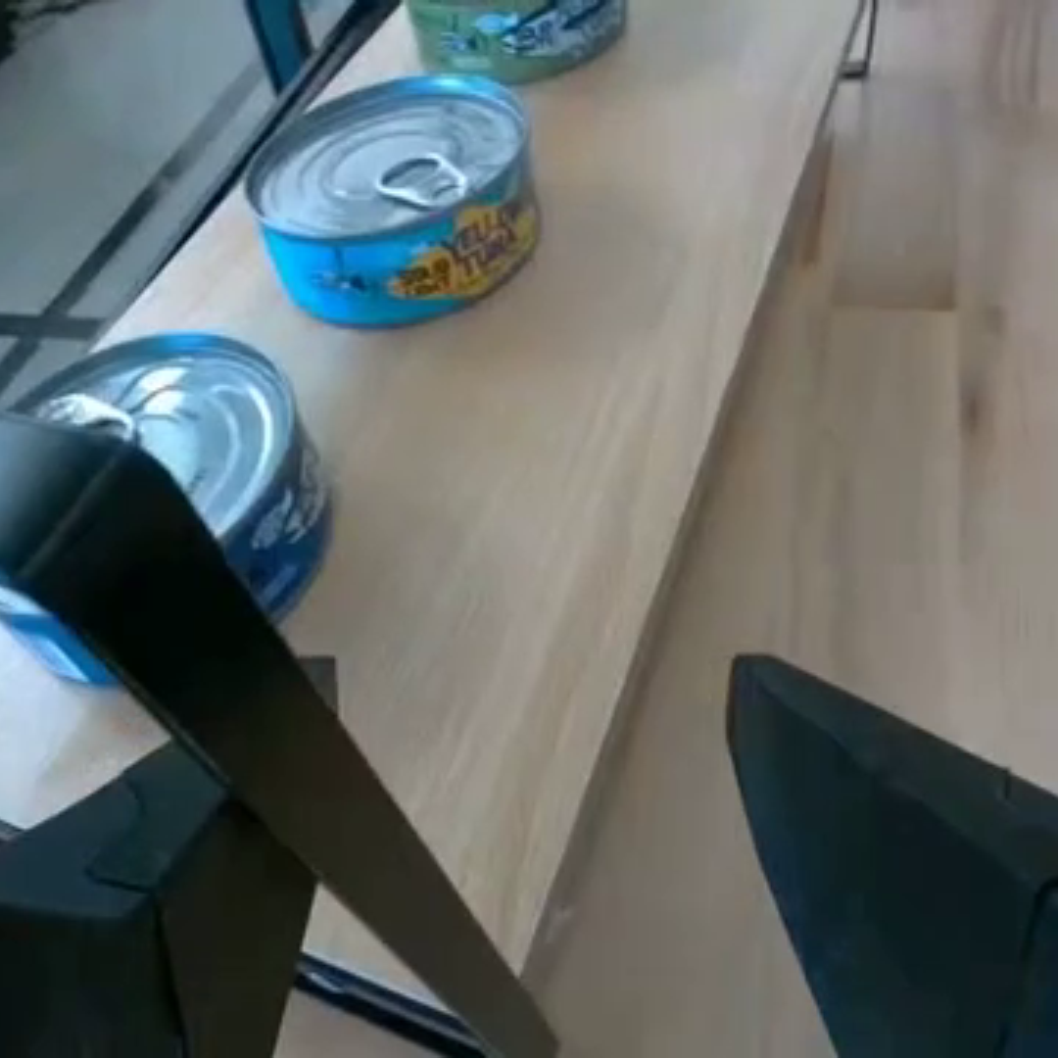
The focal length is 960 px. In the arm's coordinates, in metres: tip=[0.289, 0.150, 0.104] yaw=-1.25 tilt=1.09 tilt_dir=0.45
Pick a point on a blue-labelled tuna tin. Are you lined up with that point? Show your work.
Blue-labelled tuna tin: pixel (389, 192)
Spot straight below the gripper: (649, 998)
Gap right in the image ~ -0.038 m
Gap up in the image ~ 0.190 m
Image right, in the arm's axes = (cos(yaw), sin(yaw)) = (cos(-1.25), sin(-1.25)) = (0.315, -0.949)
Image up, in the arm's axes = (-sin(yaw), cos(yaw)) = (0.949, 0.315)
Move = gap right * image right + gap up * image up = -0.038 * (0.315, -0.949) + 0.190 * (0.949, 0.315) = (0.168, 0.096) m
Goal = tip + move = (0.289, 0.150) + (0.168, 0.096) = (0.457, 0.246) m
Distance to move = sqrt(0.168**2 + 0.096**2) = 0.193 m
Lined up (within 0.02 m)? 0.193 >= 0.02, so no
